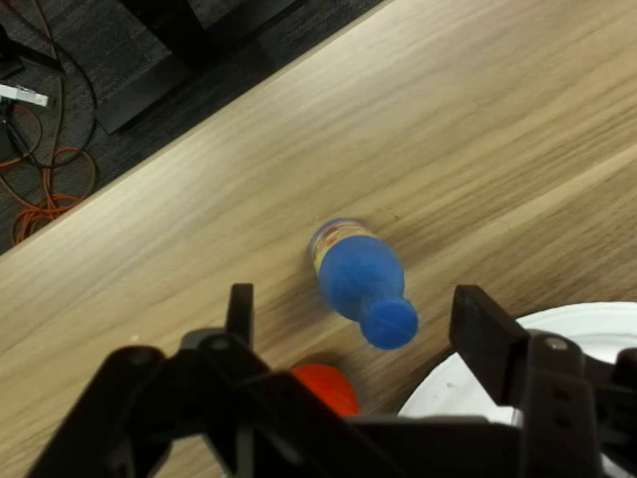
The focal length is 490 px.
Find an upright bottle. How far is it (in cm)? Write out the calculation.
Pixel: (361, 273)
Endpoints: (323, 298), (403, 271)
Span in pixels = sqrt((403 - 323)^2 + (298 - 271)^2) = 84 px
Physical span: about 3.2 cm
Distance = focal length * physical span / span in pixels = 490 * 3.2 / 84 = 18.7 cm
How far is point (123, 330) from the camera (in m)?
0.263
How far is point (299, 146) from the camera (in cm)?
24.4
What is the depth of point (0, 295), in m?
0.261
